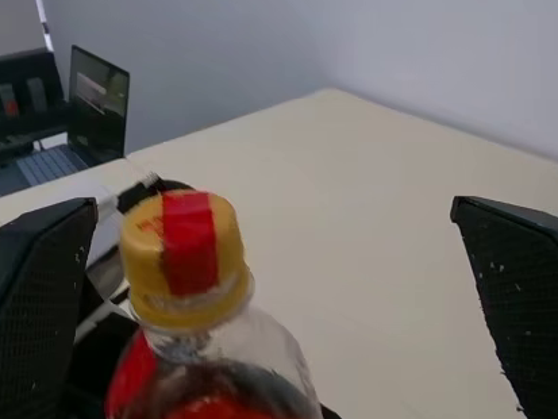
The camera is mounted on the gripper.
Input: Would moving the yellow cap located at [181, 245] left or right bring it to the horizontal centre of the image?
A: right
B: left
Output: A
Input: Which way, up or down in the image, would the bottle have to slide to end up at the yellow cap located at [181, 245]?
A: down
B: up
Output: B
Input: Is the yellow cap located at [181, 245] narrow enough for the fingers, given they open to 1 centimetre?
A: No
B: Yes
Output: A
